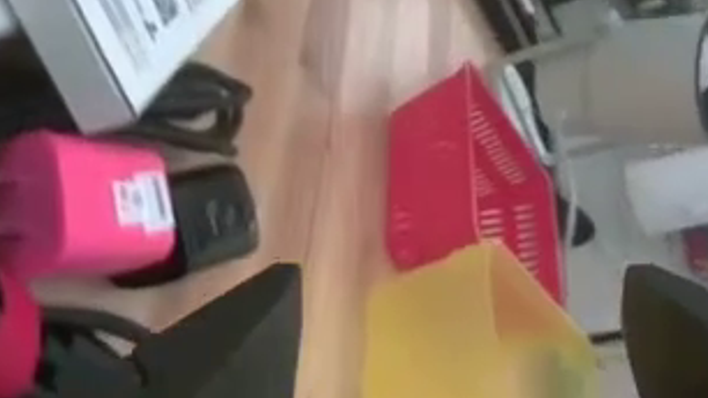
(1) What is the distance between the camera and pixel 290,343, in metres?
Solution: 0.098 metres
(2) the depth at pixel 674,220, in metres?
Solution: 3.966 metres
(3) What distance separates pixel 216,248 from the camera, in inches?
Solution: 9.0 inches
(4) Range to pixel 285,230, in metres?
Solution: 0.324 metres
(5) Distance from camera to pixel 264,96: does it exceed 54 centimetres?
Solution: No
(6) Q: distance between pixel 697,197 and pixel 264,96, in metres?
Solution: 4.049 metres
